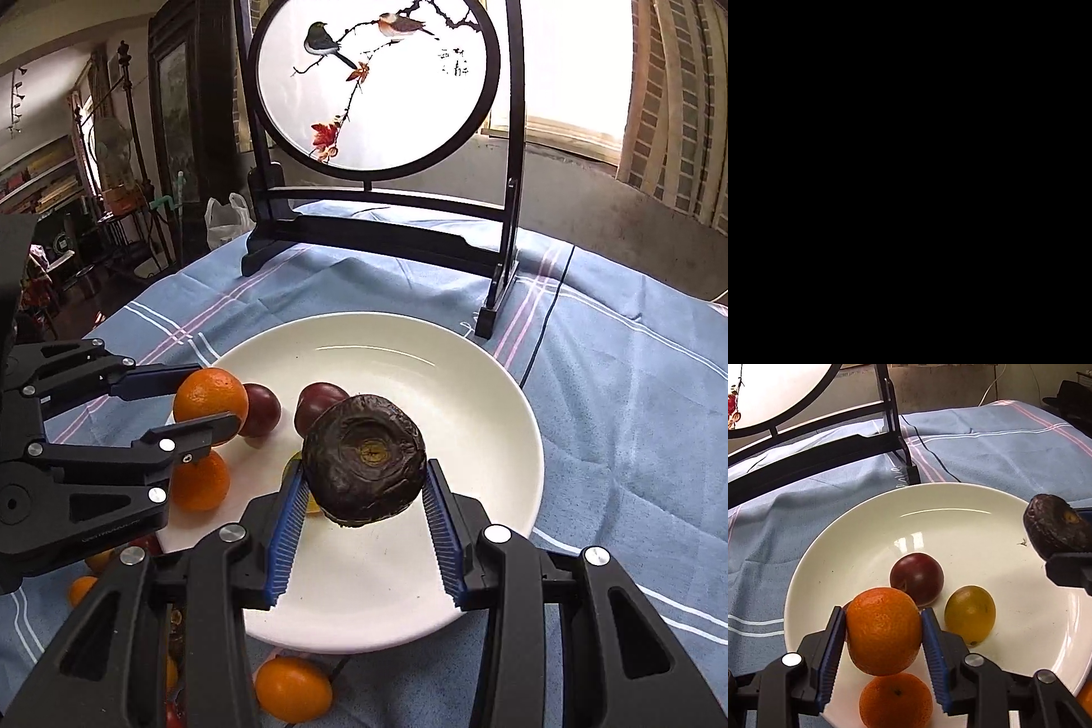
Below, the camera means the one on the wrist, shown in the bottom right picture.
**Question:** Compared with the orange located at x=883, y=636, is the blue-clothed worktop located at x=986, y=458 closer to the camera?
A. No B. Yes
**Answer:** A.

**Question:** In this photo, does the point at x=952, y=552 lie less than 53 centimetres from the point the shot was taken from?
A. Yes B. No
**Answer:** A.

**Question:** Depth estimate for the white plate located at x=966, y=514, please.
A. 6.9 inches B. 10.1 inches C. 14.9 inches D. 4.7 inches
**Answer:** B.

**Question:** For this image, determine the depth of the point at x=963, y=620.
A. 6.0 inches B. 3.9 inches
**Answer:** A.

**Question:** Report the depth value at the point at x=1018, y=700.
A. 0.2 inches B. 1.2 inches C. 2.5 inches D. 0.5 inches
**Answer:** C.

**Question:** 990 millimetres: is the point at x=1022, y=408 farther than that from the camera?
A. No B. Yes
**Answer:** A.

